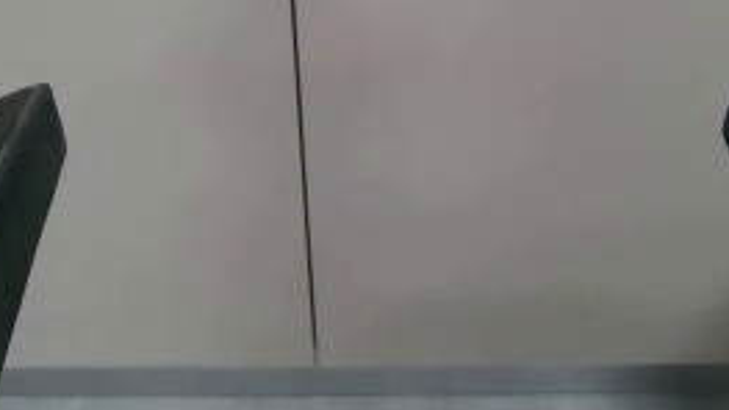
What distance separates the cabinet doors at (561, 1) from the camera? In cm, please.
Estimated at 54.7 cm.
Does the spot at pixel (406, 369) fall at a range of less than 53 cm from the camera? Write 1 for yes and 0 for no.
0
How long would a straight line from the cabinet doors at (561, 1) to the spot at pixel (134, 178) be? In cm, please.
I get 30.9 cm.
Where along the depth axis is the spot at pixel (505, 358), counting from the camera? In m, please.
It's 0.779 m away.
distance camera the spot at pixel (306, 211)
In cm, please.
Depth: 65.6 cm.
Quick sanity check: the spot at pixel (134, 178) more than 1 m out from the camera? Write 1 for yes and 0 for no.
0
